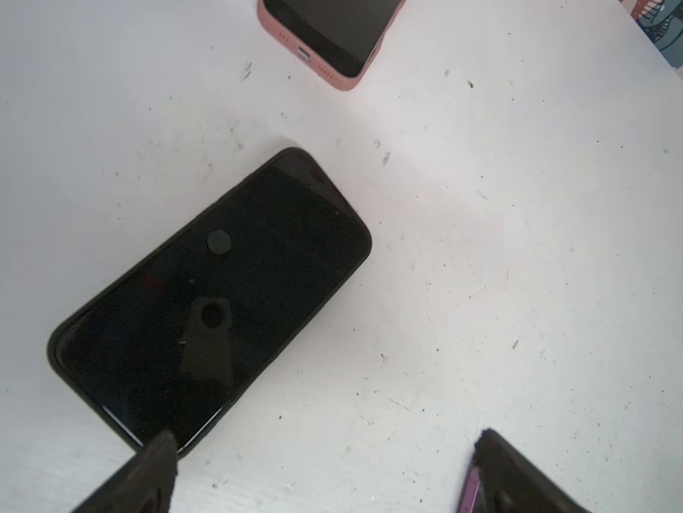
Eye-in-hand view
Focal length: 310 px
In an unaltered print of this photo, which half, left or right, should you tell a friend to check for the phone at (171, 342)?
Left
Which of right or left would make the claim 'the phone isn't on the gripper's ___' the truth, judging by the camera view?
Right
